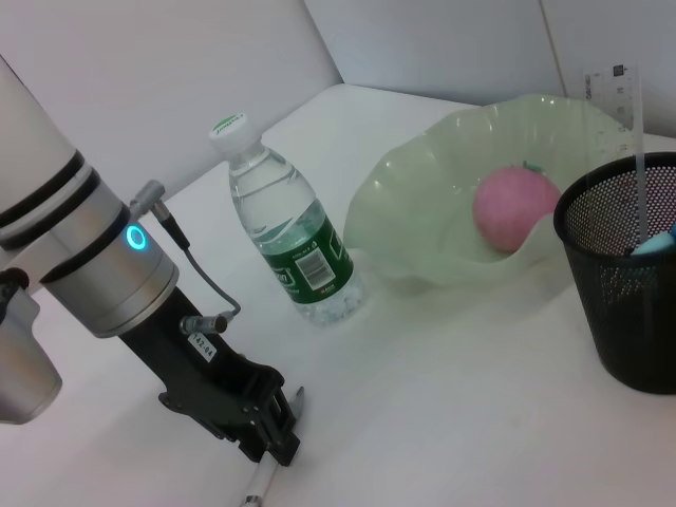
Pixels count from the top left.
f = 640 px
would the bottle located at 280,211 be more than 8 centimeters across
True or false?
False
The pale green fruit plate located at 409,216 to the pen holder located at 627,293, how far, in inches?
I get 10.4 inches.
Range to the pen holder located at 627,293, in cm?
The camera is 31.0 centimeters from the pen holder located at 627,293.
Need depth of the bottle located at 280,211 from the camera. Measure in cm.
The camera is 46.2 centimeters from the bottle located at 280,211.
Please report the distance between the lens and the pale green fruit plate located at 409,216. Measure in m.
The camera is 0.556 meters from the pale green fruit plate located at 409,216.
